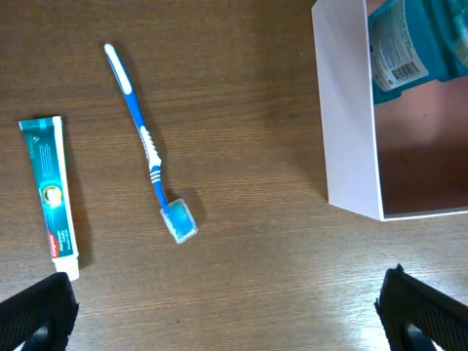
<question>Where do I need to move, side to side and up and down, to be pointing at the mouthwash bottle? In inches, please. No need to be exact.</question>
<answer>5 inches right, then 3 inches up</answer>
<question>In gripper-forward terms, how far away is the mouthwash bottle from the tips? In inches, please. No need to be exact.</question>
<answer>~5 inches</answer>
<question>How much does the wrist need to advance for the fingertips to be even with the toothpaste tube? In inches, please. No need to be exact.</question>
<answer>~8 inches</answer>
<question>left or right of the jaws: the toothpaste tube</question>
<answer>Left</answer>
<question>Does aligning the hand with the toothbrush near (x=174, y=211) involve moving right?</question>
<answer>No</answer>
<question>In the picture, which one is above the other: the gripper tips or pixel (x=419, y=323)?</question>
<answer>The gripper tips</answer>
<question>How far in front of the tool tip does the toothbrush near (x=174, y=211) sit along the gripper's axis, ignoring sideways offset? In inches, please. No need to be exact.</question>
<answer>~7 inches</answer>
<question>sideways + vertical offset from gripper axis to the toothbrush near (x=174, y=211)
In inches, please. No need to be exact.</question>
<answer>2 inches left, then 3 inches down</answer>
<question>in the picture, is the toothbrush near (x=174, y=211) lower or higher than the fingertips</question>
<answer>Higher</answer>
